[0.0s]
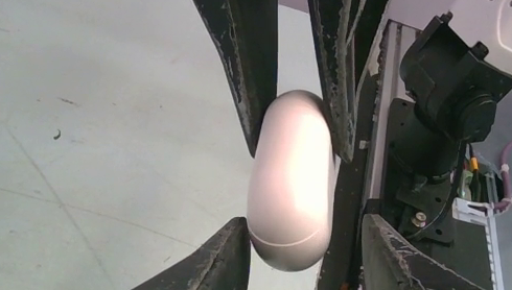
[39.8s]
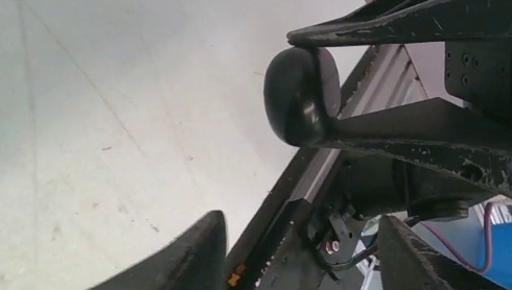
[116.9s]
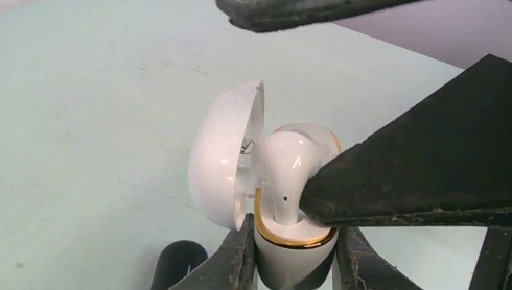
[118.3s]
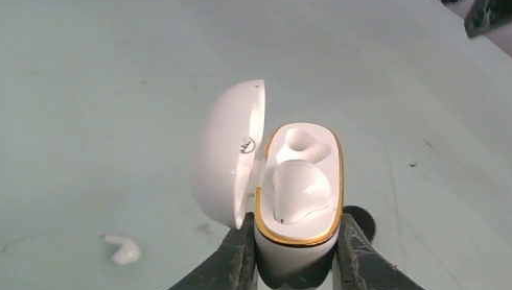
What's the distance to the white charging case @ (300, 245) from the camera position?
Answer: 4.2 inches
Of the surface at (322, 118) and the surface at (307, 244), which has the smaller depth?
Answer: the surface at (307, 244)
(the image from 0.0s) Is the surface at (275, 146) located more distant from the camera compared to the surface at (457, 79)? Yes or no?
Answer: no
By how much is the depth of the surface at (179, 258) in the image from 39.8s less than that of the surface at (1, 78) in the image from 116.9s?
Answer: 18.2 inches
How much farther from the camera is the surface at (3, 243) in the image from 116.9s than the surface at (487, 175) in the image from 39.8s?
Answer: 8.8 inches
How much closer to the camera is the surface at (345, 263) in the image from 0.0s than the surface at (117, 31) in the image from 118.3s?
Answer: 6.5 inches
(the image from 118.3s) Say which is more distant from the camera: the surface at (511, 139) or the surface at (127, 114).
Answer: the surface at (511, 139)
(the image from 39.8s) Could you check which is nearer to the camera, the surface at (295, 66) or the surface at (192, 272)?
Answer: the surface at (192, 272)
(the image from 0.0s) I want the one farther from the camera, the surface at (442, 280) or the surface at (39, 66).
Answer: the surface at (39, 66)
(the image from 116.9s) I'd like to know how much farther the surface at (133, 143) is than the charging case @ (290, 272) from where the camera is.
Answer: 14.7 inches
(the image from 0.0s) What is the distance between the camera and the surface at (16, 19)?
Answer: 21.0 inches
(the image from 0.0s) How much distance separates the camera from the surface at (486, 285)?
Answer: 14.1 inches
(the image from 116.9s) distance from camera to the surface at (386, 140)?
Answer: 4.5 inches
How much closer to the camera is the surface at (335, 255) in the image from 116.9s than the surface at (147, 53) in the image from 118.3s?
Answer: 15.7 inches
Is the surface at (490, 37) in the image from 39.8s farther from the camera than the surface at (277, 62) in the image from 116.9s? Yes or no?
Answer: no
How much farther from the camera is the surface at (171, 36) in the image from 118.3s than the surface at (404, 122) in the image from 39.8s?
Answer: 14.2 inches
